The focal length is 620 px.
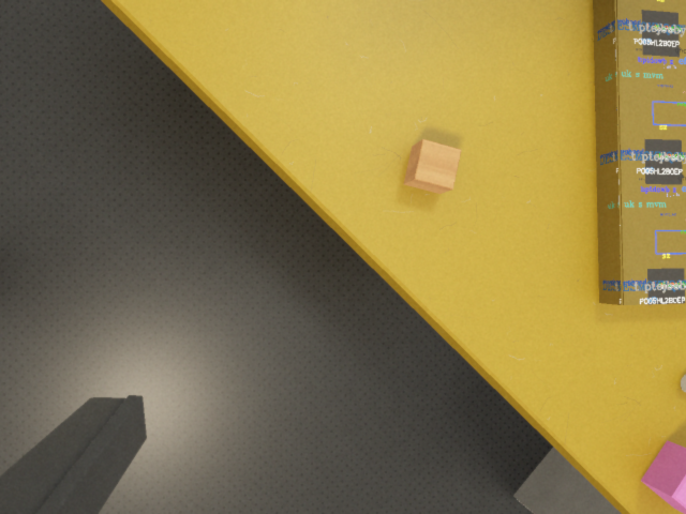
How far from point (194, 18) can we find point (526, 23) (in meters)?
0.203

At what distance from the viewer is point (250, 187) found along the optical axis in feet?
3.539

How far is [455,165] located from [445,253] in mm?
55

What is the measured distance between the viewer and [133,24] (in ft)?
1.157

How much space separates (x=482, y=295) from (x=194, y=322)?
2.500ft

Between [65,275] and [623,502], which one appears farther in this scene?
[65,275]

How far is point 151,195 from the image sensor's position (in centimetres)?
105.0

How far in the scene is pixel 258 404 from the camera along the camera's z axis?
1075 millimetres

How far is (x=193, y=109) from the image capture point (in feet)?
3.491

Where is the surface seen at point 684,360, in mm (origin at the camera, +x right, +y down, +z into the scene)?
(226, 68, 404)

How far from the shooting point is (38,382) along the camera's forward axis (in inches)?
39.95

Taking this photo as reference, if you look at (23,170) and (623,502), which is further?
(23,170)

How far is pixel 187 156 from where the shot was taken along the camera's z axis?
3.481 ft

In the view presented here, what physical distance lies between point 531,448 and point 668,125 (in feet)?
2.998

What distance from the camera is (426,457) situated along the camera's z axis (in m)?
1.126

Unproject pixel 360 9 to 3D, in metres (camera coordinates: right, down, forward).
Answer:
(0.011, -0.147, 0.369)

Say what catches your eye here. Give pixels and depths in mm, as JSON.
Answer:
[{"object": "block", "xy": [432, 166], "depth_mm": 351}]
